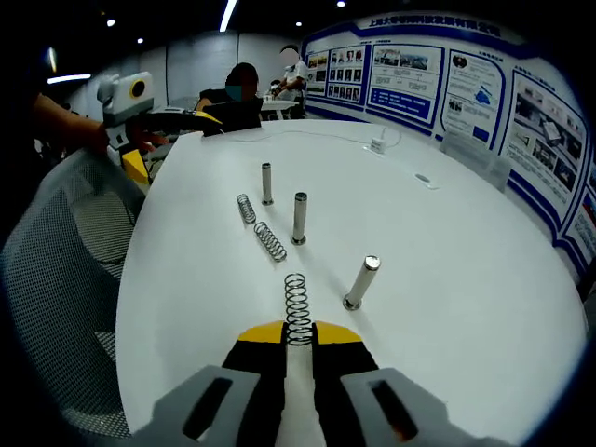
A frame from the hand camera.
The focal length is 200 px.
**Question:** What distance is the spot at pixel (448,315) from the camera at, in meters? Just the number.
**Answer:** 0.146

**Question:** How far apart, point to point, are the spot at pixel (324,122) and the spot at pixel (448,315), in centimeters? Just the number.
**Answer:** 91.4

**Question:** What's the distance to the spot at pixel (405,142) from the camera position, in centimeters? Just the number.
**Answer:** 71.8

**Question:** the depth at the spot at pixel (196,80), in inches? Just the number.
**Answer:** 111.6

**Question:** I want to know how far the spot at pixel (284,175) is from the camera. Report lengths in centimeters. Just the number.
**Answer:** 34.3

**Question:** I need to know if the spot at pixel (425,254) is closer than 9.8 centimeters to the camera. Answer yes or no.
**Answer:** no

